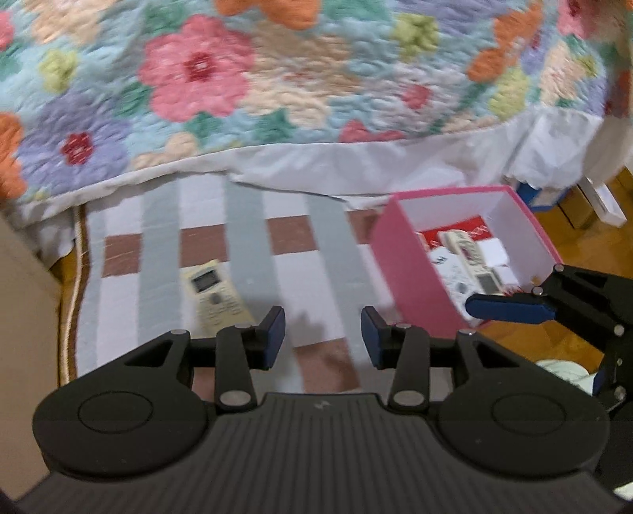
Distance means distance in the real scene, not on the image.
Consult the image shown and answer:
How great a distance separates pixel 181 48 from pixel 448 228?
1.694 feet

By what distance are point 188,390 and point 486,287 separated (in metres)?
0.442

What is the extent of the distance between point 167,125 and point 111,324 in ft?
0.917

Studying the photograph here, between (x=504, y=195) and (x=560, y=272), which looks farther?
(x=504, y=195)

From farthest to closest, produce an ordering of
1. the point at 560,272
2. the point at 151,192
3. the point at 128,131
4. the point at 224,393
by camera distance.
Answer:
1. the point at 151,192
2. the point at 128,131
3. the point at 560,272
4. the point at 224,393

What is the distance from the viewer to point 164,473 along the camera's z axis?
35mm

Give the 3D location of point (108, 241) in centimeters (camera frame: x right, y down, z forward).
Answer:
(-32.5, -0.4, 37.4)

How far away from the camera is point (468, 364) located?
71 millimetres

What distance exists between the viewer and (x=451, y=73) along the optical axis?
314 millimetres

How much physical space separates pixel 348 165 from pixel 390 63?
17.7cm

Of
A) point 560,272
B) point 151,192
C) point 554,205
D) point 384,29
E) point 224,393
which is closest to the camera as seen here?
point 224,393

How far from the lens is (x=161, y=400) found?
0.055m

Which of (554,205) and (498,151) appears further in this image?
(554,205)

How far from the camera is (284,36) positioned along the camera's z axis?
0.956 feet

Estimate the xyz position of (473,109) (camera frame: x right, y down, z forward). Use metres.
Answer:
(0.255, -0.221, 0.404)

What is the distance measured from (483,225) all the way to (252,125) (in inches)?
17.41

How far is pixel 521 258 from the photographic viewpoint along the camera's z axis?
46.0 cm

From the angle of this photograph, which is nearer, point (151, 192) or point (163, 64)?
point (163, 64)

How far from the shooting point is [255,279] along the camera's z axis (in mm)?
394

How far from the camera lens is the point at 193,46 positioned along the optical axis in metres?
0.301

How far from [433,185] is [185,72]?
46.5cm

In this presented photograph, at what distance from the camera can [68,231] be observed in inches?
13.68

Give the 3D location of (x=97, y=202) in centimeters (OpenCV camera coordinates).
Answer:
(-34.0, -6.4, 35.9)
